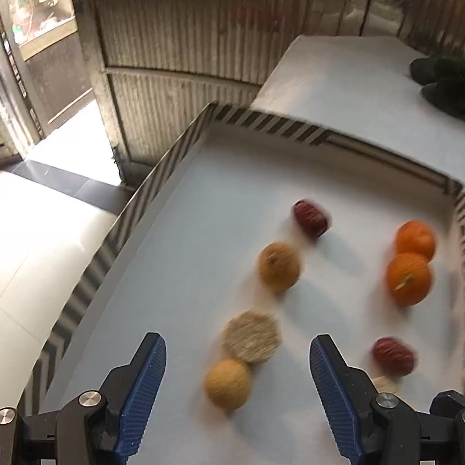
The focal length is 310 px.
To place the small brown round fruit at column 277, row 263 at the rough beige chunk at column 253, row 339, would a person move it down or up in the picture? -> down
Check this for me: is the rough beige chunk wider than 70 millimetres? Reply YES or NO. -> NO
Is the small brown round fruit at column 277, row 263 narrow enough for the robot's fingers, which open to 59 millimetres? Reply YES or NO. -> YES
